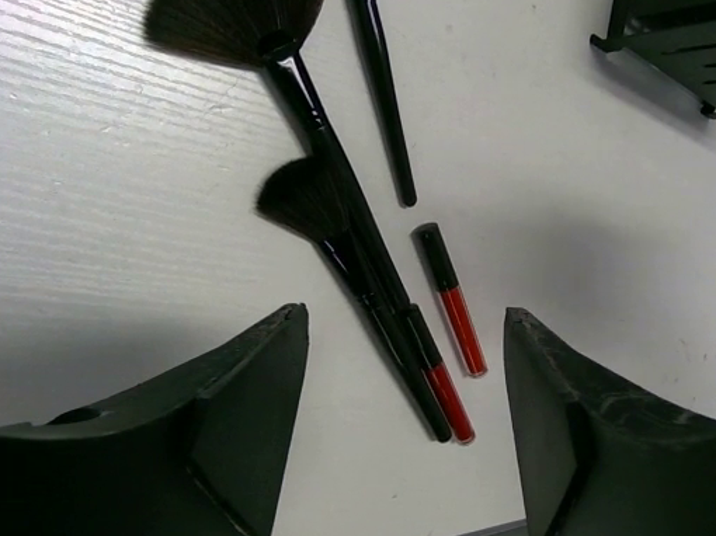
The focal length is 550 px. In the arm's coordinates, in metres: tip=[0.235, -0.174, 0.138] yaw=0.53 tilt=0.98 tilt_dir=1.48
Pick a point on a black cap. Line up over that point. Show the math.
Black cap: pixel (441, 268)
Spot straight below the gripper: (230, 263)
Gap right in the picture ≈ 0.114 m
Gap up in the picture ≈ -0.013 m
Picture right, in the arm's axes = (cos(yaw), sin(yaw)) = (cos(0.53), sin(0.53)) = (0.863, 0.506)
Picture up, in the arm's axes = (-sin(yaw), cos(yaw)) = (-0.506, 0.863)
Move = gap right × picture right + gap up × picture up = 0.114 × (0.863, 0.506) + (-0.013) × (-0.506, 0.863) = (0.105, 0.046) m
Target = tip + move = (0.235, -0.174) + (0.105, 0.046) = (0.340, -0.128) m
Distance to move = √(0.105² + 0.046²) = 0.115 m
Lined up before the move (within 0.02 m)? 0.115 ≥ 0.02, so no
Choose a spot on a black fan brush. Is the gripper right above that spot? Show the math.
Black fan brush: pixel (239, 2)
Spot straight below the gripper: (230, 263)
Gap right in the picture ≈ 0.002 m
Gap up in the picture ≈ 0.107 m
Picture right, in the arm's axes = (cos(yaw), sin(yaw)) = (cos(0.53), sin(0.53)) = (0.863, 0.506)
Picture up, in the arm's axes = (-sin(yaw), cos(yaw)) = (-0.506, 0.863)
Move = gap right × picture right + gap up × picture up = 0.002 × (0.863, 0.506) + 0.107 × (-0.506, 0.863) = (-0.052, 0.093) m
Target = tip + move = (0.235, -0.174) + (-0.052, 0.093) = (0.183, -0.081) m
Distance to move = √((-0.052)² + 0.093²) = 0.107 m
Lined up (within 0.02 m)? 0.107 ≥ 0.02, so no
